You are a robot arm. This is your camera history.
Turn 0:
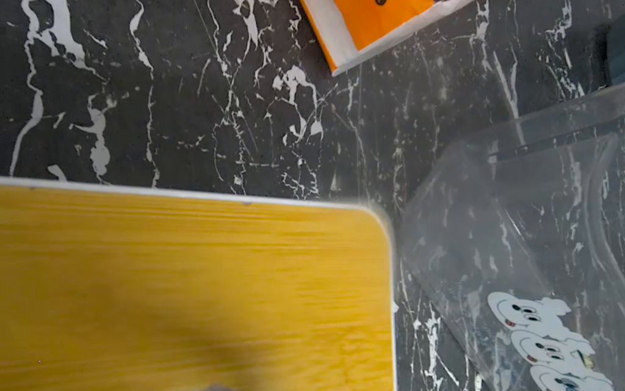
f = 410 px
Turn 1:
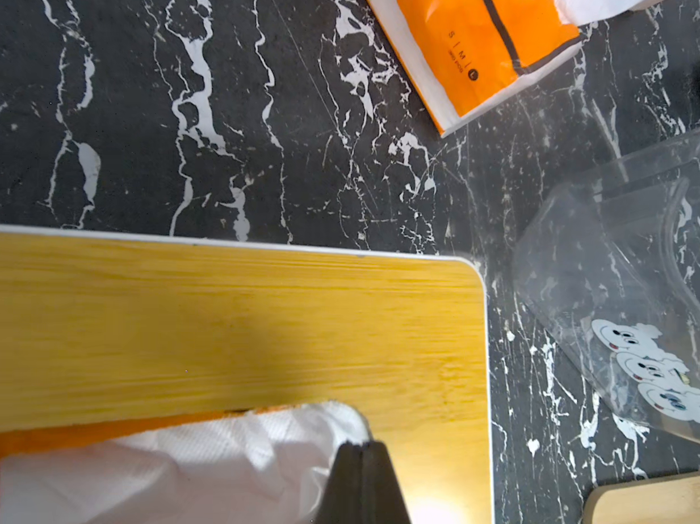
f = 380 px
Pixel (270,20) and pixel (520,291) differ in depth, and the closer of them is pixel (270,20).
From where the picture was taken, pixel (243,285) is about 114 millimetres away.
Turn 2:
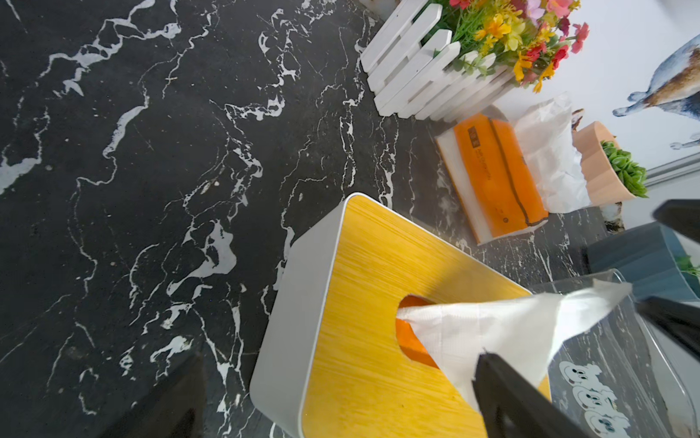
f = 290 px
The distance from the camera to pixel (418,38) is 315 millimetres.
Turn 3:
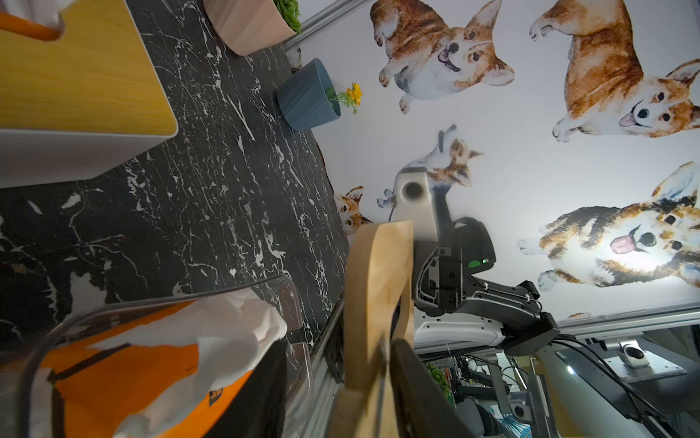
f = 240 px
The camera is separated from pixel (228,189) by 356 millimetres.
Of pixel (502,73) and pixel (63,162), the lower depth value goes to pixel (63,162).
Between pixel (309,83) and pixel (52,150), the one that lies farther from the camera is pixel (309,83).
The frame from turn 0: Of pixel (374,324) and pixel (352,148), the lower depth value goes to pixel (374,324).
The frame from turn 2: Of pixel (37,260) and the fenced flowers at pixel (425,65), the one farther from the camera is the fenced flowers at pixel (425,65).
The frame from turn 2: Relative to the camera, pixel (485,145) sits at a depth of 375 millimetres.
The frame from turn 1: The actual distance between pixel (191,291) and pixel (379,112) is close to 183 millimetres.
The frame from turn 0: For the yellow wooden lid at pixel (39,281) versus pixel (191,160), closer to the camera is the yellow wooden lid at pixel (39,281).
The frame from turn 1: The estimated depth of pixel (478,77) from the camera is 211 millimetres.
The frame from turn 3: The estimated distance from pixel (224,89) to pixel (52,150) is 327 millimetres.
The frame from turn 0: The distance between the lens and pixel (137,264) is 88 millimetres.
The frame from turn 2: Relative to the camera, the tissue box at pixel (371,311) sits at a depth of 163 millimetres.
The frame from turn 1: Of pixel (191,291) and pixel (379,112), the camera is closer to pixel (191,291).
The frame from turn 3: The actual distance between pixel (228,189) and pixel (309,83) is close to 316 millimetres.
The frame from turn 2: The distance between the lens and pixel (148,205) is 200 millimetres.
